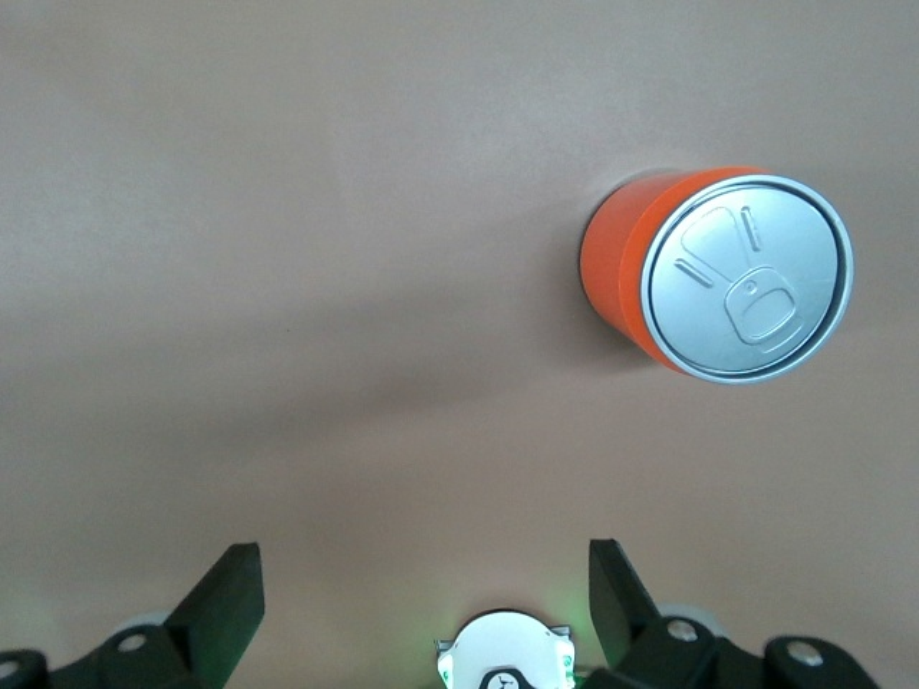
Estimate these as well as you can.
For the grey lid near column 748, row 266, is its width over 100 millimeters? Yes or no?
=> Yes
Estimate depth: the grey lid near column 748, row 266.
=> Roughly 42.4 centimeters from the viewpoint.
